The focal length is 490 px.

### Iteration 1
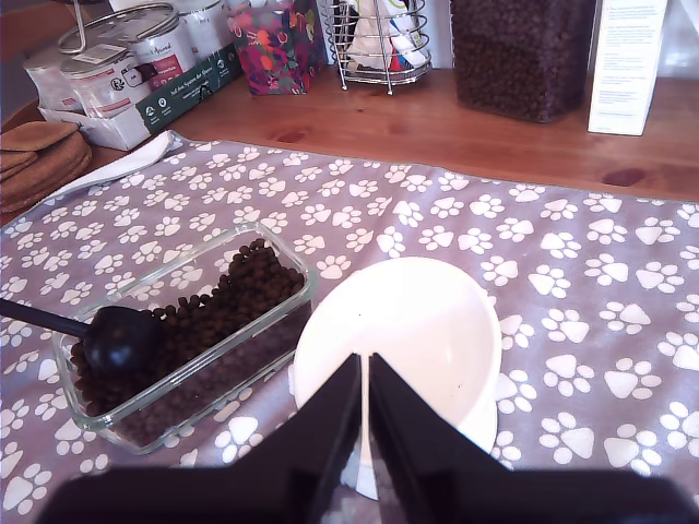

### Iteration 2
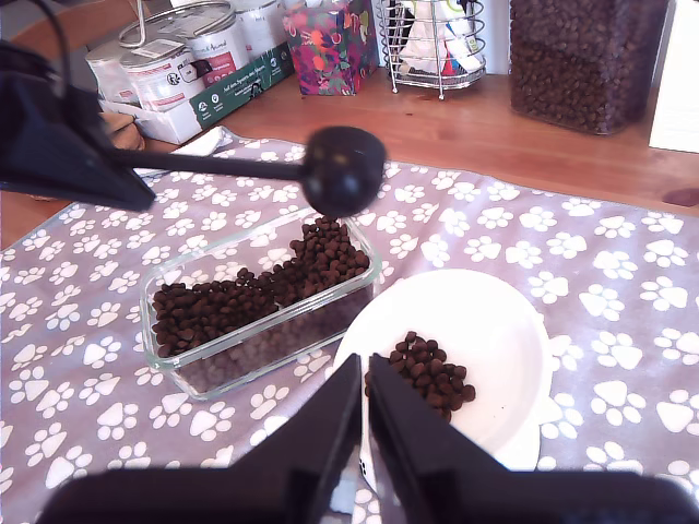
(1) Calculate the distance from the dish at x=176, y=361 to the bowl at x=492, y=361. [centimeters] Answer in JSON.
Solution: {"answer_cm": 20.8}
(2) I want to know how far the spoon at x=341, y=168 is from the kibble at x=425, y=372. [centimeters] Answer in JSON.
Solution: {"answer_cm": 14.7}
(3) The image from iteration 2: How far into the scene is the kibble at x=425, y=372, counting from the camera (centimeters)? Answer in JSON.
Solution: {"answer_cm": 30.8}
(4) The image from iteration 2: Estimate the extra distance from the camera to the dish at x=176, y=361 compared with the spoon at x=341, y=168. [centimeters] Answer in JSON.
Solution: {"answer_cm": 10.9}
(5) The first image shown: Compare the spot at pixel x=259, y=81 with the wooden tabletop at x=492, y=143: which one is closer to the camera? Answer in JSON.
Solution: {"answer": "wooden tabletop at x=492, y=143"}
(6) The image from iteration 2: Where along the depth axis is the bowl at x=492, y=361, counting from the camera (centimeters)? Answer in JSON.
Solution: {"answer_cm": 29.7}
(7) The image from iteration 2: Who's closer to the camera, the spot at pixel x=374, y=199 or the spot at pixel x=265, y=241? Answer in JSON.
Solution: {"answer": "spot at pixel x=374, y=199"}
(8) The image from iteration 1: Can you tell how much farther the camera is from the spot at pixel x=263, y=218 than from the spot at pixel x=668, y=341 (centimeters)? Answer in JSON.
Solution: {"answer_cm": 20.1}
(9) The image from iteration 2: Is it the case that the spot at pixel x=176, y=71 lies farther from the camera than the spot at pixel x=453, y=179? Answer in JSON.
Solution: {"answer": true}
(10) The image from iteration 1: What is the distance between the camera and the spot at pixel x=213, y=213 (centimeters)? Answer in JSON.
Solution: {"answer_cm": 56.6}
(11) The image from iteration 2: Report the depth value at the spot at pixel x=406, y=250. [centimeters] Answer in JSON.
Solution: {"answer_cm": 47.3}
